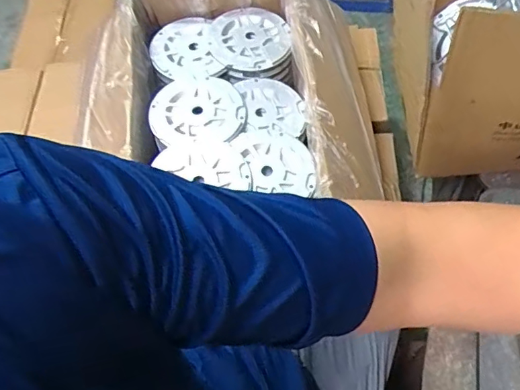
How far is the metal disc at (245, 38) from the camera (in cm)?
85.1
